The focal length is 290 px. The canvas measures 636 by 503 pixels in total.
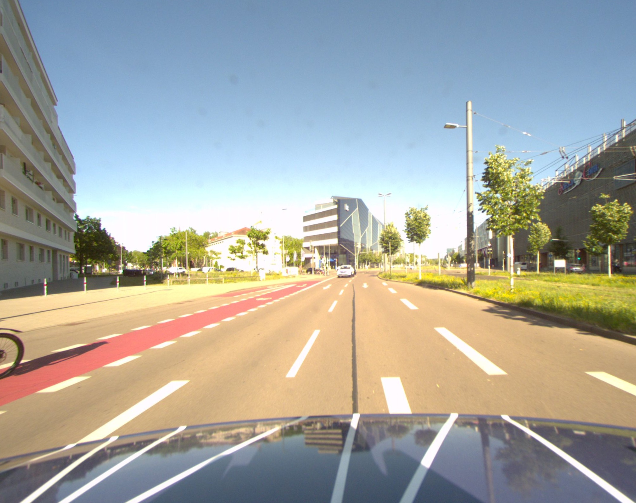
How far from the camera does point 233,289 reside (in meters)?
22.2

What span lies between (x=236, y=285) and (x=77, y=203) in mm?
36221

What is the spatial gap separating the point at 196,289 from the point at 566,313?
22.0m

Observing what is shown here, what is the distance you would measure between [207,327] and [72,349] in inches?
111

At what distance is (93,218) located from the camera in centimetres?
6229

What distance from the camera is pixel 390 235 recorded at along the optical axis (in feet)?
108

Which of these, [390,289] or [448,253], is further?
[448,253]

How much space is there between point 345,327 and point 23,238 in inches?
1129

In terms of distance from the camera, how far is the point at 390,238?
109ft

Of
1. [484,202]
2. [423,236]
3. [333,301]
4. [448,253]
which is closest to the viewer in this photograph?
[484,202]

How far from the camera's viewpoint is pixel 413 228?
22.2 meters

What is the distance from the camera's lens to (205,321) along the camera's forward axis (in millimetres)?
10099

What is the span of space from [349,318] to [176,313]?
24.2 ft

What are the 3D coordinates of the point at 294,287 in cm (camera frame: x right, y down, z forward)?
(-171, 298, 2426)

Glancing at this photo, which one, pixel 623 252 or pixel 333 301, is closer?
pixel 333 301

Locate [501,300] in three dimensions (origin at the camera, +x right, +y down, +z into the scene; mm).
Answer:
(6845, 1779, 9783)

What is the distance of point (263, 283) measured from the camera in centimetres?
2802

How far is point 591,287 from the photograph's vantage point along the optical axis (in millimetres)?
16708

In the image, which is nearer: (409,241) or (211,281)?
(409,241)

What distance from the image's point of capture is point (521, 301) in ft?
30.1

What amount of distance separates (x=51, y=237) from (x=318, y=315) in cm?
3628

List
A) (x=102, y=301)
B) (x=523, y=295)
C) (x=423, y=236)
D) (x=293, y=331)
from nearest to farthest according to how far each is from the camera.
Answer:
(x=293, y=331) < (x=523, y=295) < (x=102, y=301) < (x=423, y=236)

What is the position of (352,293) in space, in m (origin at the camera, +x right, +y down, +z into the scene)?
(2.19, 2.51, 17.09)
